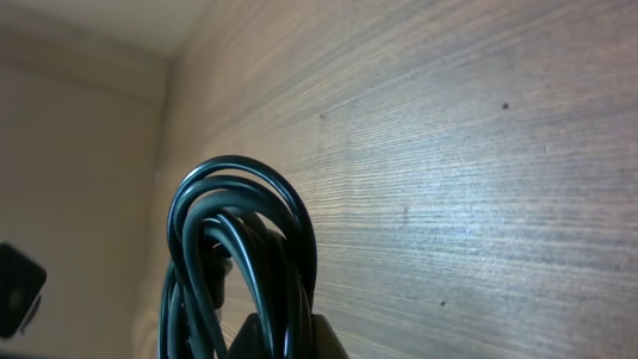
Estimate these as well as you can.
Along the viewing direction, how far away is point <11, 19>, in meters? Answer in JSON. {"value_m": 0.710}
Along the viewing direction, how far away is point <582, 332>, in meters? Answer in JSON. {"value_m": 0.173}
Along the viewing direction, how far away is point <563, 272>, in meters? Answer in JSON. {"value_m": 0.183}
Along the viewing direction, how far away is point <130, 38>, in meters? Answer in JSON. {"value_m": 0.796}
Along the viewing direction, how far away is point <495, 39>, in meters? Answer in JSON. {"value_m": 0.231}
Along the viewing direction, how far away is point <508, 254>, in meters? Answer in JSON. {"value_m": 0.204}
